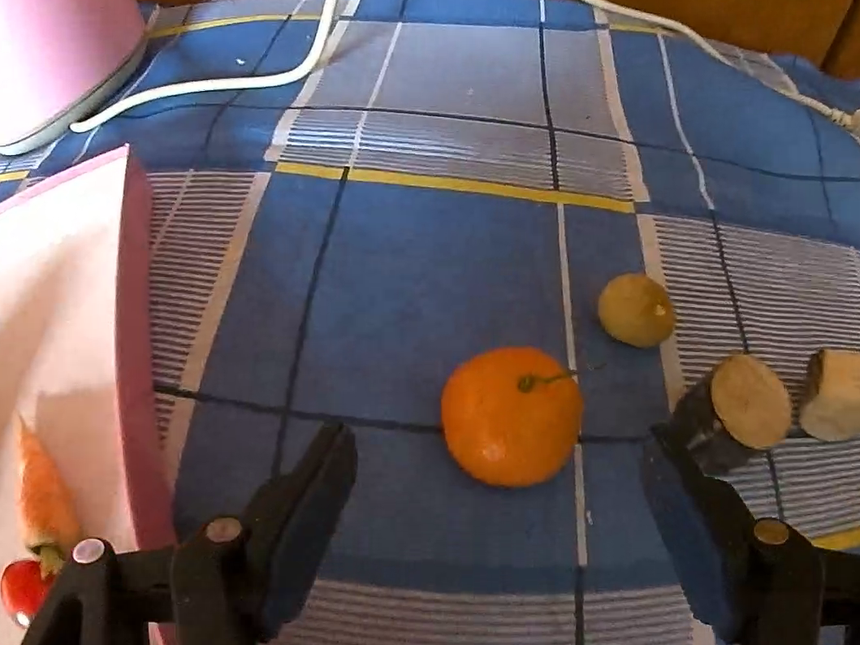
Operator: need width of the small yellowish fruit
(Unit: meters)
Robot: The estimated width of the small yellowish fruit is 0.028 meters.
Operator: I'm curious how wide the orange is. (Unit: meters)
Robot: The span of the orange from edge to edge is 0.040 meters.
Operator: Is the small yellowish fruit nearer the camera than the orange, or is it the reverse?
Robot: Checking the small yellowish fruit against the orange, the one with less depth is the orange.
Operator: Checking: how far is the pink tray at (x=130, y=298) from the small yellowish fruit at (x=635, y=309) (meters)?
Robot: As the crow flies, the pink tray to the small yellowish fruit is 0.177 meters.
